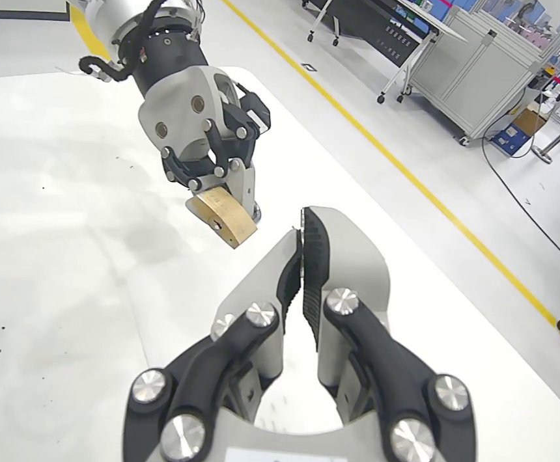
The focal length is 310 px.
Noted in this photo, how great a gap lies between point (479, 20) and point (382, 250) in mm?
3138

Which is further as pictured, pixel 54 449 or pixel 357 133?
pixel 357 133

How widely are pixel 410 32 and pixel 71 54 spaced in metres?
2.608

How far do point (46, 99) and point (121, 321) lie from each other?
36.3 centimetres

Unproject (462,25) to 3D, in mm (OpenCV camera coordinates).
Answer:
(1612, -1816, 2599)

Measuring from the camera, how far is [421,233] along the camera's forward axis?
5.971 ft

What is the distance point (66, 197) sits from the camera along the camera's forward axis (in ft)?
1.175

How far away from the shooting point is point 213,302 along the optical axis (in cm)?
34.0

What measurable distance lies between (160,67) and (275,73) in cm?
247.7

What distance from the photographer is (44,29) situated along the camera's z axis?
183.8 centimetres

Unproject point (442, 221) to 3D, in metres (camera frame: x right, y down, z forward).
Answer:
(1.059, -0.060, 1.963)

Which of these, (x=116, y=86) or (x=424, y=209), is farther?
(x=424, y=209)

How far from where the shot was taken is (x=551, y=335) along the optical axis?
1.651 m

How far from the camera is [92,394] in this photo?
0.257 metres

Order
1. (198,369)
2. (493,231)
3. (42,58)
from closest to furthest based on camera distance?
(198,369)
(42,58)
(493,231)

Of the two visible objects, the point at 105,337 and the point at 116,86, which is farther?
the point at 116,86

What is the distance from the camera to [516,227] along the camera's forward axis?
7.444 ft

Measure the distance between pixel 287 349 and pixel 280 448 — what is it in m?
0.287

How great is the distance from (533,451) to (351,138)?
209.3cm

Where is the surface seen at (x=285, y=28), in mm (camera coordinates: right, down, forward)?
(75, -2083, 3142)

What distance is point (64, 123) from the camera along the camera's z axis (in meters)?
0.421

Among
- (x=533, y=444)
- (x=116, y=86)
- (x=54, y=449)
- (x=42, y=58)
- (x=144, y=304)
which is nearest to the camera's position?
(x=54, y=449)

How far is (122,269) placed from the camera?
1.080 feet
